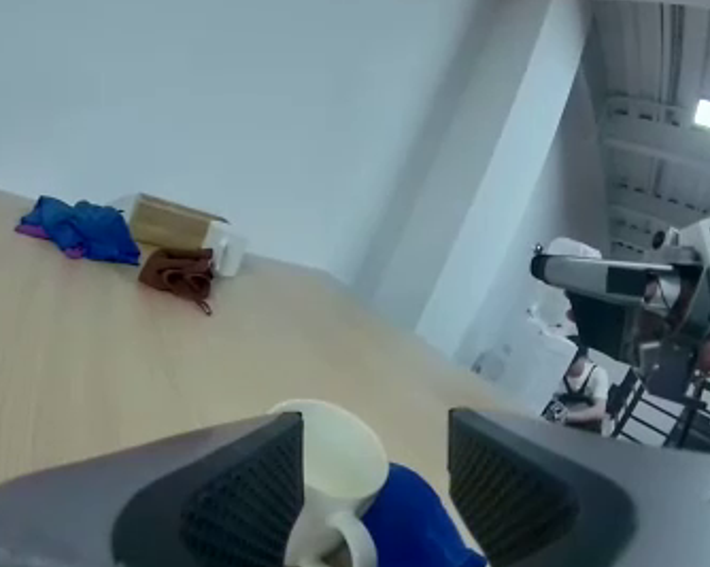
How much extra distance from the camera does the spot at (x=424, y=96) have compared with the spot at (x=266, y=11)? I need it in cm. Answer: My estimate is 40.5 centimeters.
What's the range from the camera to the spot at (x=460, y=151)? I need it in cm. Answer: It's roughly 112.2 centimeters from the lens.
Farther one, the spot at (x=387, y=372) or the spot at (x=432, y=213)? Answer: It's the spot at (x=432, y=213).
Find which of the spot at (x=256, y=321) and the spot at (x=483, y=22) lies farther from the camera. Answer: It's the spot at (x=483, y=22).
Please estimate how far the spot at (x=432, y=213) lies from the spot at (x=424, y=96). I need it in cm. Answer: About 43.9 centimeters apart.
